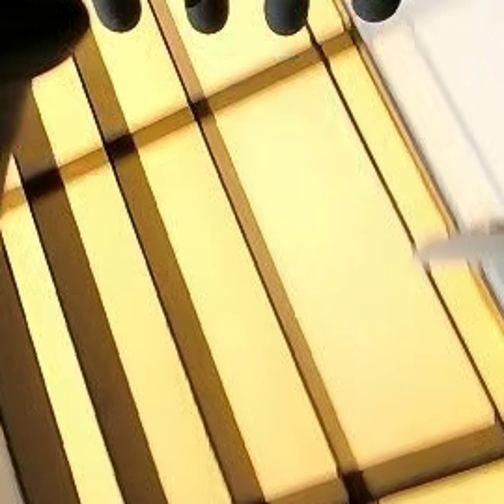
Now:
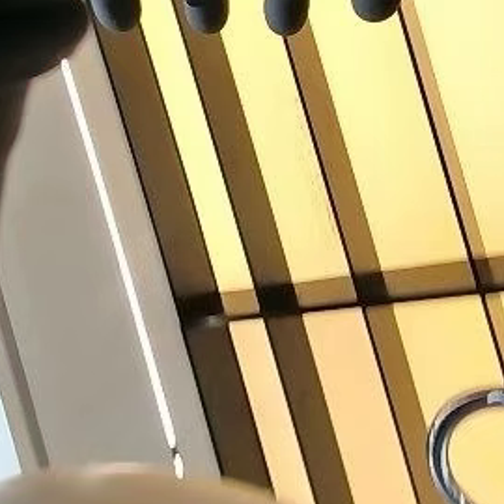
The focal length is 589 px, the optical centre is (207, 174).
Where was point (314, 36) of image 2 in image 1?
[173, 269]
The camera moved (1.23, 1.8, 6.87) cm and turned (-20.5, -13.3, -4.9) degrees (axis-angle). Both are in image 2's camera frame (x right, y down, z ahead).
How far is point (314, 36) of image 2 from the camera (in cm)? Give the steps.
In image 1: (173, 269)
Lens distortion: small
Corrected for the turn = (173, 269) rotated by (20.5, 13.3, 4.9) degrees = (313, 58)
Disparity in y = 58 - 36 = 22 px
Pixels from centre = 58 - 174 = -116 px
Depth = (focal length * move down - pixels from centre * move ahead) / disparity = (589 * 1.8 - (-116) * 6.87) / 22 = (1060.2 - (-796.92)) / 22 = 1857.12 / 22 = 84.4 cm
